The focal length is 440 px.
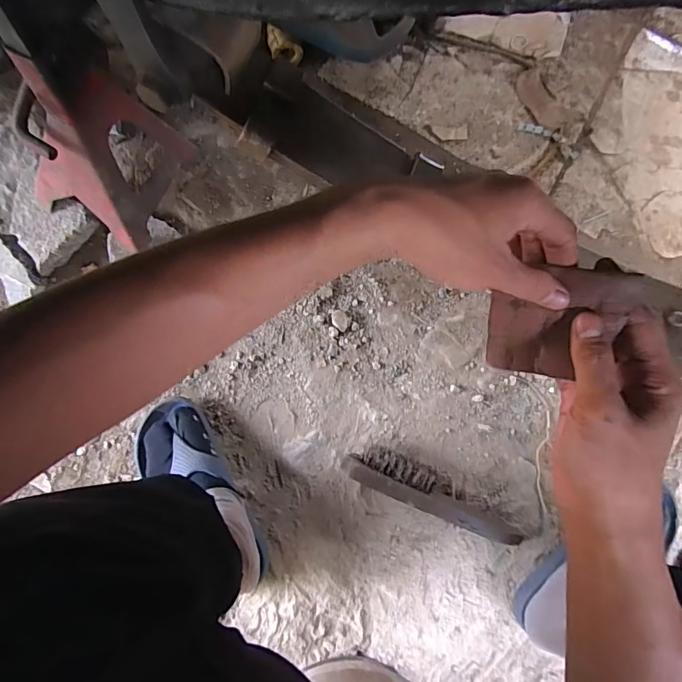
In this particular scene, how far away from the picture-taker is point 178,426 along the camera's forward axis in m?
0.553

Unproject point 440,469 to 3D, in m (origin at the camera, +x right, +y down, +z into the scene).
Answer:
(0.131, 0.171, 0.613)

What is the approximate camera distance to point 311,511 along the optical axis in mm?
590

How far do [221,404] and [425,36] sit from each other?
66.0cm

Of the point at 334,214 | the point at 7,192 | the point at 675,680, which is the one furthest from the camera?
the point at 7,192

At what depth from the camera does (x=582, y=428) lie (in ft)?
0.888

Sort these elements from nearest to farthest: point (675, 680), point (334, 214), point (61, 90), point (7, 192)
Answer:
point (334, 214)
point (675, 680)
point (61, 90)
point (7, 192)

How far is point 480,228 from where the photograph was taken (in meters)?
0.231

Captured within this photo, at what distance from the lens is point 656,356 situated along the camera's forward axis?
0.272 metres

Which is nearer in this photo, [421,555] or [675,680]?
[675,680]

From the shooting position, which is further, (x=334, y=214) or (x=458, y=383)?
(x=458, y=383)

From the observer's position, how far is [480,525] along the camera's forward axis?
0.580 metres

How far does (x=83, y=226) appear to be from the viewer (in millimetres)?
584

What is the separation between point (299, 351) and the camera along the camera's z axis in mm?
621

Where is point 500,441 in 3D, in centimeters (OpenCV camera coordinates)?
(21.2, 13.4, 62.0)

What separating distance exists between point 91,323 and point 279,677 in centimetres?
28.9

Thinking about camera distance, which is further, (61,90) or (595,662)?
(61,90)

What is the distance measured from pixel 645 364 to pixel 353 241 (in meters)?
0.194

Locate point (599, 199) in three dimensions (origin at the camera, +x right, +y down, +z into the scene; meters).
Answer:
(0.394, -0.219, 0.703)

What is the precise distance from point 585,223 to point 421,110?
0.304m

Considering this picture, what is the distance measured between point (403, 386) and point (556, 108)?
50.0cm

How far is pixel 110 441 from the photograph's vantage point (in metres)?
0.585

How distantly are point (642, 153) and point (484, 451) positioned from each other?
1.749 ft
